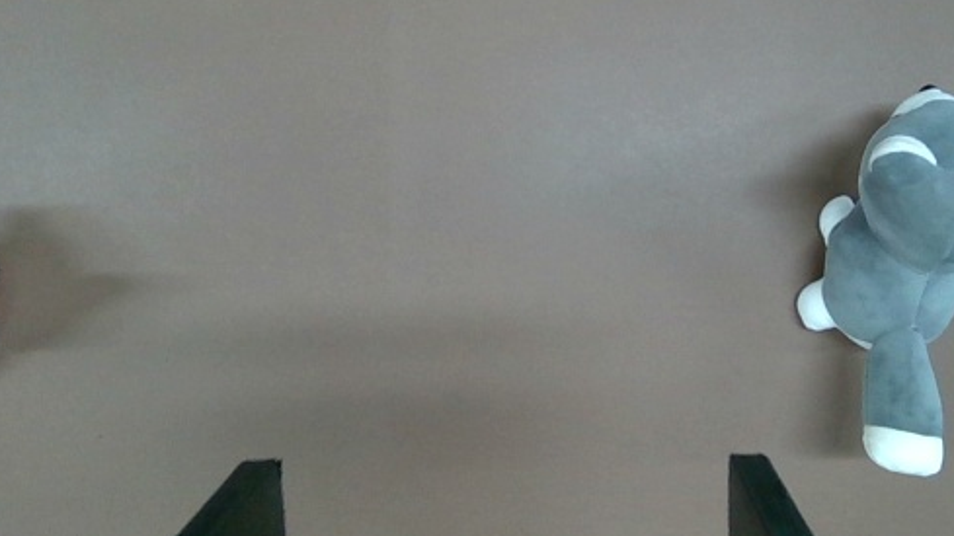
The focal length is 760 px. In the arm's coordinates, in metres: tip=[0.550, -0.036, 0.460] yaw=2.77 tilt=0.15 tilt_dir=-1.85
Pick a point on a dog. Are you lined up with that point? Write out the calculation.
Dog: pixel (933, 260)
Where the gripper would land: (547, 283)
Error right in the picture ≈ 0.265 m
Error up in the picture ≈ 0.022 m
Picture right, in the arm's axes = (cos(yaw), sin(yaw)) = (cos(2.77), sin(2.77)) = (-0.932, 0.363)
Picture up, in the arm's axes = (-sin(yaw), cos(yaw)) = (-0.363, -0.932)
Move = error right × picture right + error up × picture up = 0.265 × (-0.932, 0.363) + 0.022 × (-0.363, -0.932) = (-0.255, 0.076) m
Goal = tip + move = (0.550, -0.036) + (-0.255, 0.076) = (0.295, 0.040) m
Length of the move = √((-0.255)² + 0.076²) = 0.266 m
Lined up (within 0.02 m)? 0.266 ≥ 0.02, so no
